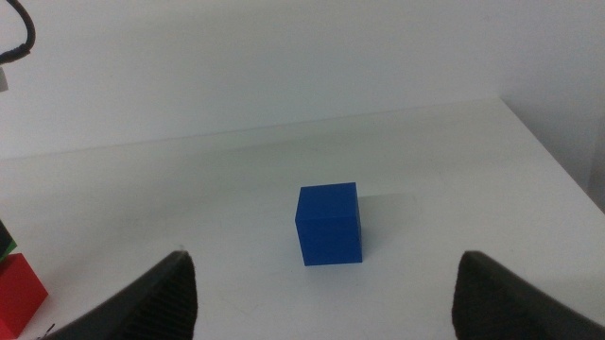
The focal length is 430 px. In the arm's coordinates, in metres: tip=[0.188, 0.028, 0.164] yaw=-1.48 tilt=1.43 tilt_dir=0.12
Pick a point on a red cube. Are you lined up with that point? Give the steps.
Red cube: at (24, 294)
Where the gripper would land if lowered straight down: below the picture
Offset right in the picture ≈ -0.263 m
Offset up in the picture ≈ 0.174 m
Picture right, in the arm's axes = (cos(yaw), sin(yaw)) = (cos(-1.48), sin(-1.48)) = (0.091, -0.996)
Picture up, in the arm's axes = (-sin(yaw), cos(yaw)) = (0.996, 0.091)
Move = offset right × picture right + offset up × picture up = -0.263 × (0.091, -0.996) + 0.174 × (0.996, 0.091) = (0.149, 0.278) m
New position = tip + move = (0.188, 0.028) + (0.149, 0.278) = (0.337, 0.306) m
Distance to move = √(0.149² + 0.278²) = 0.315 m
Lined up (within 0.02 m)? 0.315 ≥ 0.02, so no
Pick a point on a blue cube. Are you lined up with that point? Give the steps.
Blue cube: at (328, 227)
Where the gripper would land if lowered straight down: below the picture
Offset right in the picture ≈ -0.003 m
Offset up in the picture ≈ 0.187 m
Picture right, in the arm's axes = (cos(yaw), sin(yaw)) = (cos(-1.48), sin(-1.48)) = (0.091, -0.996)
Picture up, in the arm's axes = (-sin(yaw), cos(yaw)) = (0.996, 0.091)
Move = offset right × picture right + offset up × picture up = -0.003 × (0.091, -0.996) + 0.187 × (0.996, 0.091) = (0.186, 0.020) m
New position = tip + move = (0.188, 0.028) + (0.186, 0.020) = (0.374, 0.048) m
Distance to move = √(0.186² + 0.020²) = 0.187 m
Lined up (within 0.02 m)? 0.187 ≥ 0.02, so no
